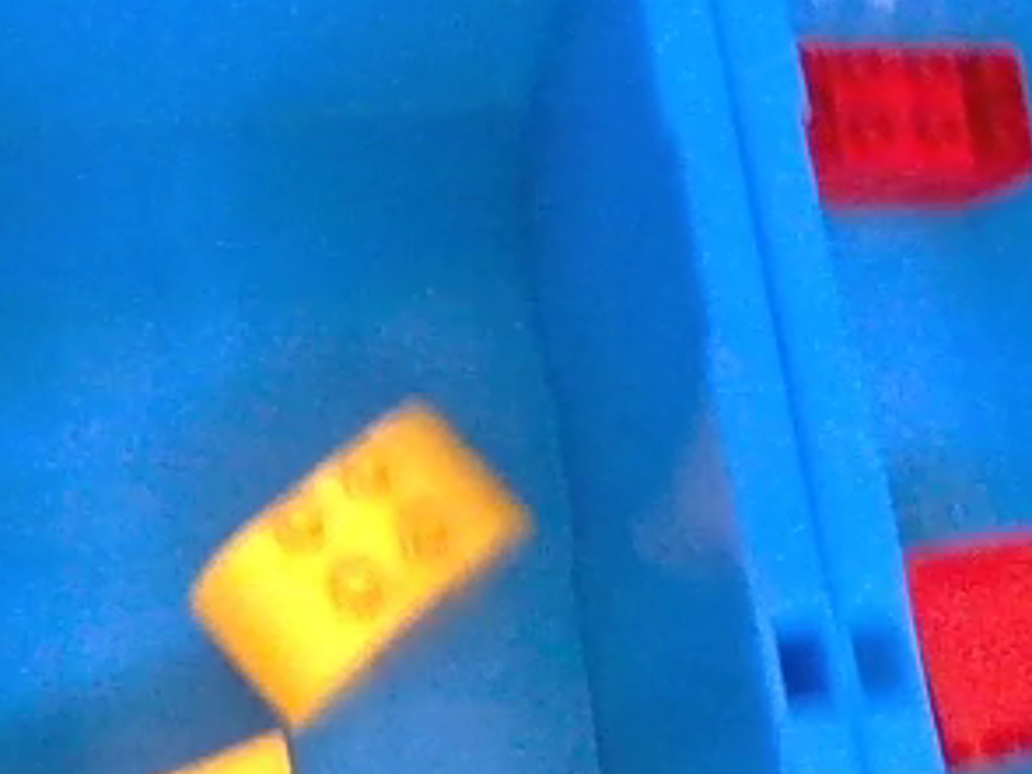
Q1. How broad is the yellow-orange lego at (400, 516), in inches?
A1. 1.3 inches

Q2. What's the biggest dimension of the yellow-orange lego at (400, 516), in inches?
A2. 2.4 inches

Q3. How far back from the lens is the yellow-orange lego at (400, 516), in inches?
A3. 10.1 inches

